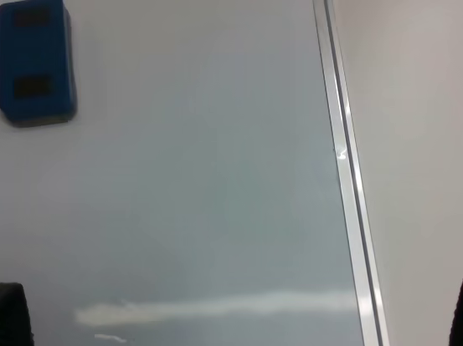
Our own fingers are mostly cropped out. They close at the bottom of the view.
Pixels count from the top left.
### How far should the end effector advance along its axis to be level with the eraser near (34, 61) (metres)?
0.323 m

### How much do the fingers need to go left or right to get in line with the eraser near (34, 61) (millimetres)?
left: 157 mm

